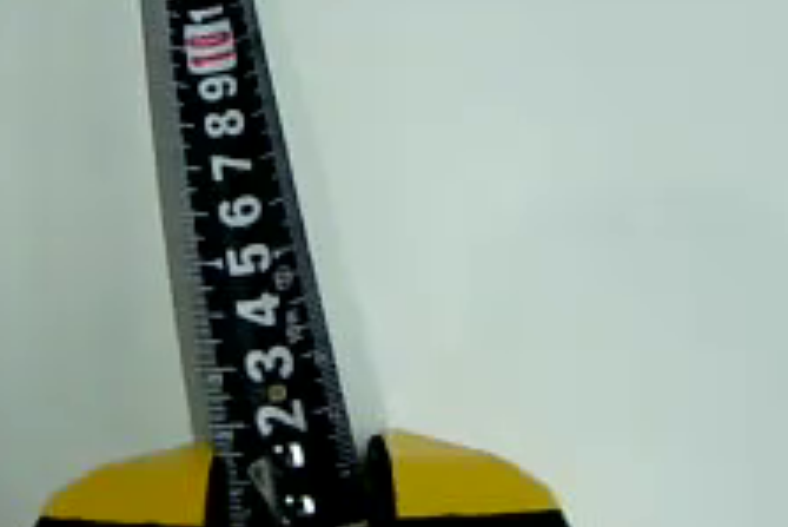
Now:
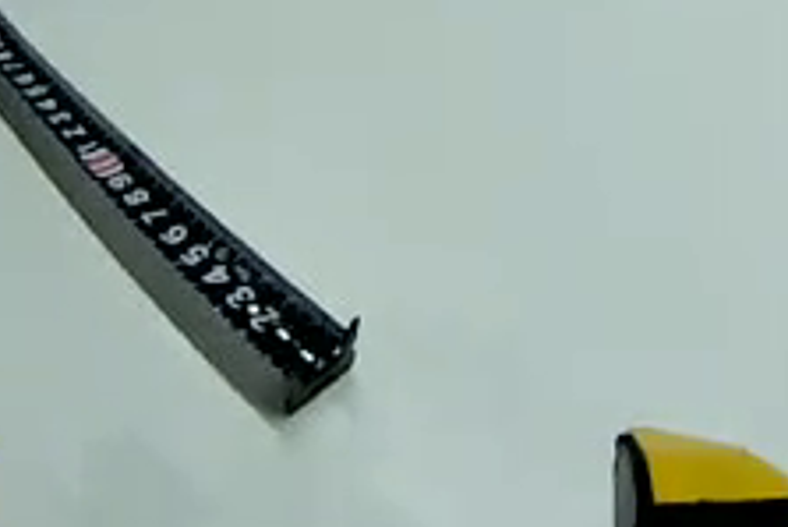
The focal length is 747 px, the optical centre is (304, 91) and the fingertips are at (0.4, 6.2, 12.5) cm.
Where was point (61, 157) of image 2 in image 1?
[159, 15]
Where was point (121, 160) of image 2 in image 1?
[230, 50]
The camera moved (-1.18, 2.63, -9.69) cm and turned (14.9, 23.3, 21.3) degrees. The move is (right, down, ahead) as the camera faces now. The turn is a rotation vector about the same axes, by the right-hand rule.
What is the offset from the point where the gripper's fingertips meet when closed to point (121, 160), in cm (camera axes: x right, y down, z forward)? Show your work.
Same point in image 1: (230, 50)
Lens distortion: small
With the camera's turn undone = (230, 50) rotated by (-14.9, -23.3, -21.3) degrees = (-82, 351)
Parallax in x = -82 - 121 = -203 px
Pixels from centre = -82 - 304 = -386 px
Depth = (focal length * move right - pixels from centre * move ahead) / parallax = (747 * (-1.18) - (-386) * (-9.69)) / (-203) = (-881.46 - 3740.34) / (-203) = -4621.8 / (-203) = 22.8 cm
Right of the camera = (x - centre x) * depth / focal length = (121 - 304) * 22.8 / 747 = -5.6 cm
Down from the camera = (y - centre y) * depth / focal length = (160 - 91) * 22.8 / 747 = 2.1 cm
Offset = (right, down, depth) - fingertips = (-5.6, 2.1, 22.8) - (0.4, 6.2, 12.5) = (-6.0, -4.1, 10.3) cm
Would the fingertips close on that exact spot? no
